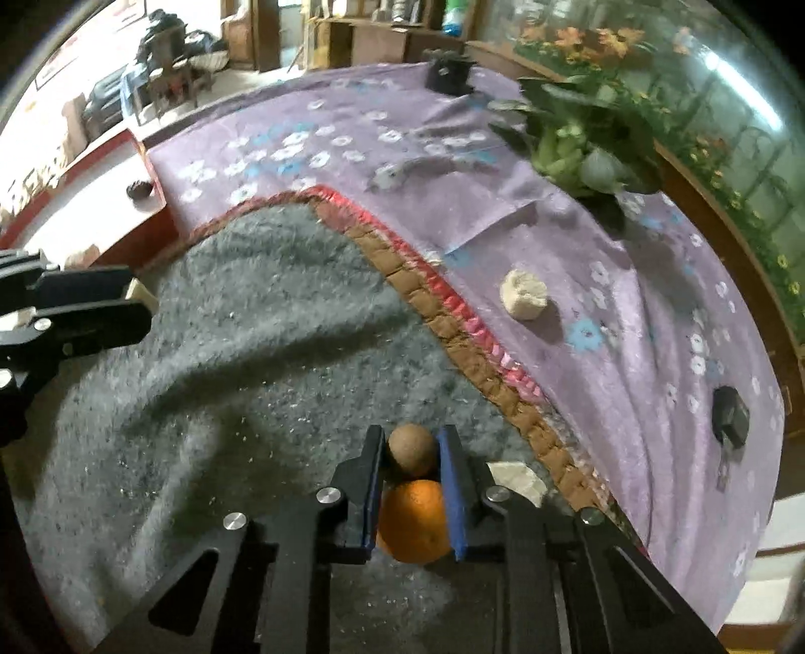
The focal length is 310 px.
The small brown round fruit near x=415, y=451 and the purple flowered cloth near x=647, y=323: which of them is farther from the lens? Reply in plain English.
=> Comparing how far the small brown round fruit near x=415, y=451 and the purple flowered cloth near x=647, y=323 are from the camera, the farther is the purple flowered cloth.
